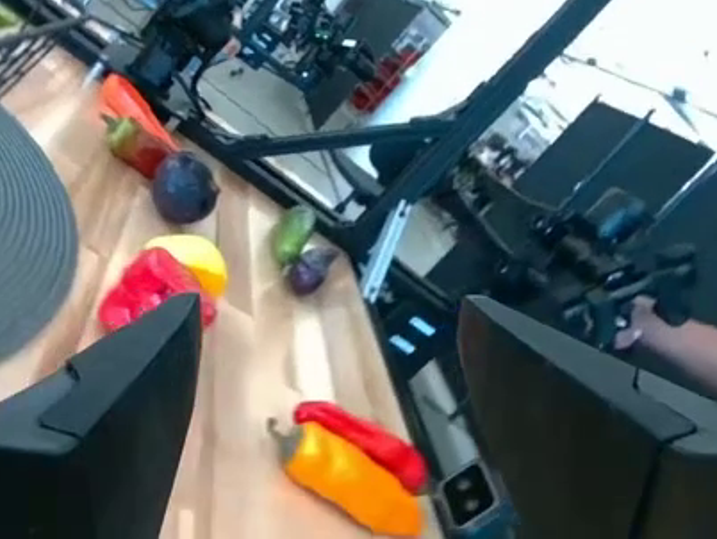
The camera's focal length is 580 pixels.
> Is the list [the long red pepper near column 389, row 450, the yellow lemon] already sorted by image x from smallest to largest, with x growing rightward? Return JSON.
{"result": "no"}
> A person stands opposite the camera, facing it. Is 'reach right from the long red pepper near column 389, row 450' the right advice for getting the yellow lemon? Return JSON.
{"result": "yes"}
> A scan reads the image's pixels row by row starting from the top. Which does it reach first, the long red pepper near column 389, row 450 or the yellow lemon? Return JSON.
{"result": "the yellow lemon"}
